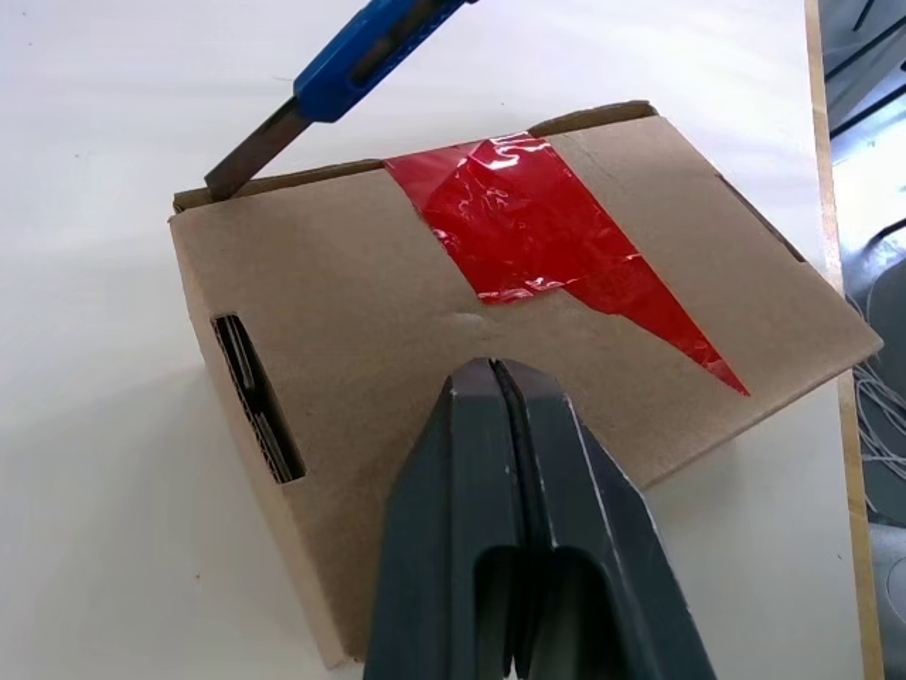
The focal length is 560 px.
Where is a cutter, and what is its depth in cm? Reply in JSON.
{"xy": [370, 47], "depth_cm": 10.2}
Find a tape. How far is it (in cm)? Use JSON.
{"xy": [547, 234], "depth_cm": 13.9}
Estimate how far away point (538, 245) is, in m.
0.135
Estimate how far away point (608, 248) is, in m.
0.140
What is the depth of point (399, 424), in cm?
9.9
